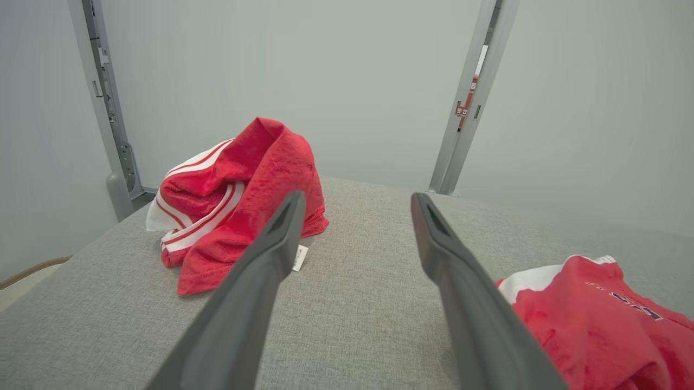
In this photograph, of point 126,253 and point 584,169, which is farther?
point 584,169

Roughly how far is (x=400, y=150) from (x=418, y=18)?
12.60 inches

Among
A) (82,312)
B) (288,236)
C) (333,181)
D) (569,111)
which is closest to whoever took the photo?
(288,236)

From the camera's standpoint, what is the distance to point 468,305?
0.207ft

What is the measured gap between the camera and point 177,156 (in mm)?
821

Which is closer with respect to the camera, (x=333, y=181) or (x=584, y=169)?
(x=333, y=181)

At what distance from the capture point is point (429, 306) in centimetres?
25.0

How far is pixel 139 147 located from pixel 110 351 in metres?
0.833

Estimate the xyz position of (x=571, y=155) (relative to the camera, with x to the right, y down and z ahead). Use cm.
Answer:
(60.8, -8.6, 69.8)

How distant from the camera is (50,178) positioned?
48.9 centimetres

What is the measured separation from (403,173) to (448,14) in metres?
0.402

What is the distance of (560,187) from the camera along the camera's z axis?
0.741 metres

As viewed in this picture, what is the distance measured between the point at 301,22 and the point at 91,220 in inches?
26.61

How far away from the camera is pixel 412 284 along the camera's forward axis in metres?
0.271

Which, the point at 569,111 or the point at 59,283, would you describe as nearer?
the point at 59,283

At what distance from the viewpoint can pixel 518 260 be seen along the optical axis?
0.322 meters

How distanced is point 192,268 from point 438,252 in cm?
23.0

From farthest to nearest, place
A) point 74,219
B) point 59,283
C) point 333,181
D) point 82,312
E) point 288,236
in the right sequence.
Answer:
point 74,219 → point 333,181 → point 59,283 → point 82,312 → point 288,236

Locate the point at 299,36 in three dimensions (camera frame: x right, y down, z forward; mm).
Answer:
(-116, -371, 641)

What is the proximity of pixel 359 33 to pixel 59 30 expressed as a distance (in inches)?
23.29

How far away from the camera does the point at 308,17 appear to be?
621mm

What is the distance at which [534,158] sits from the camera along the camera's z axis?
0.714m

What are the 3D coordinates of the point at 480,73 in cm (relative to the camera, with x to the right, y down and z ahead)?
(33.0, -28.2, 64.4)
